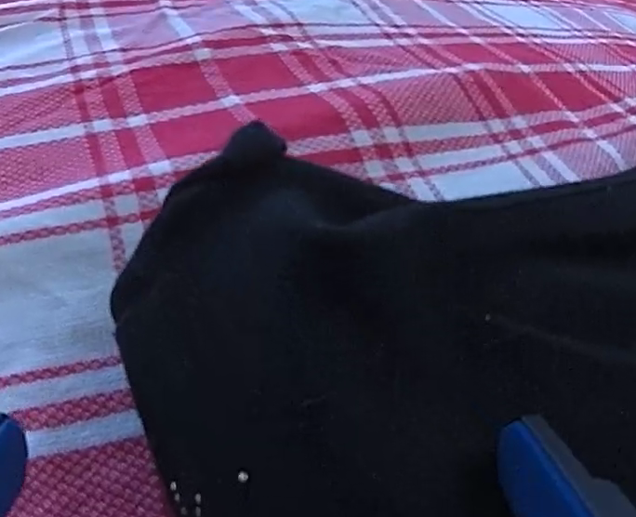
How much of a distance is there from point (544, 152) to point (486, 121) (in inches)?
1.18

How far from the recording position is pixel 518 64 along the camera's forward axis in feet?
0.948

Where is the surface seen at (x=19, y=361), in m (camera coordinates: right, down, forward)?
(-0.080, 0.028, 0.137)

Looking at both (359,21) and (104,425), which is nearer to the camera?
(104,425)

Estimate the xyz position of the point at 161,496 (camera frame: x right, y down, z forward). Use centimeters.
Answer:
(-3.6, 5.7, 12.3)

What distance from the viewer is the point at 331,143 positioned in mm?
214

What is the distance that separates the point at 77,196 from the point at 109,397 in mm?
73

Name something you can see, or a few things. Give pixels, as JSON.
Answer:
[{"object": "black pants", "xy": [462, 364]}]

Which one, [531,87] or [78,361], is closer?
[78,361]

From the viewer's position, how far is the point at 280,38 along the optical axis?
0.891 ft

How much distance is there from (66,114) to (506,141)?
0.187m

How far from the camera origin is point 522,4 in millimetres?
392

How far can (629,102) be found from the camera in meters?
0.279

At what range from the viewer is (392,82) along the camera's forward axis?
248 mm

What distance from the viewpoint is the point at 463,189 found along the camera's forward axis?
0.702 ft

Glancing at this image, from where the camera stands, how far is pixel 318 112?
225mm

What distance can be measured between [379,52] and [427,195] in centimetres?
10.5

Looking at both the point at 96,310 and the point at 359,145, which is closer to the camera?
the point at 96,310
